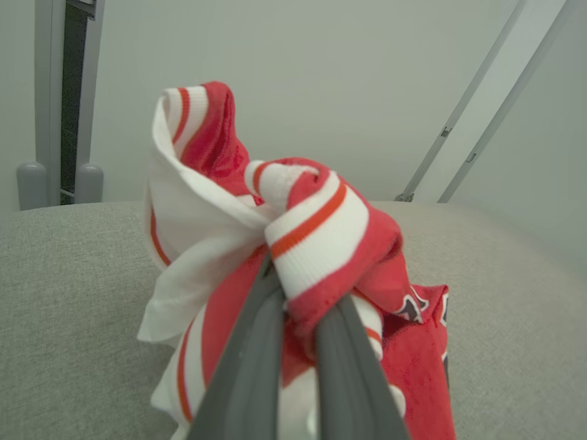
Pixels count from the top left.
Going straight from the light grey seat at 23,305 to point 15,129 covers 39.3 centimetres.
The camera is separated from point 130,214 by 27.8 centimetres.
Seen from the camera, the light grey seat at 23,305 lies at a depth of 17.7 centimetres.
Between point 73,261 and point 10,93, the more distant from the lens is point 10,93.
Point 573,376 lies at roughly 25.8 centimetres from the camera.
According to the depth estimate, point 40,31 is 38.0 centimetres from the camera.
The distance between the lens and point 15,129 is 42.6 centimetres.
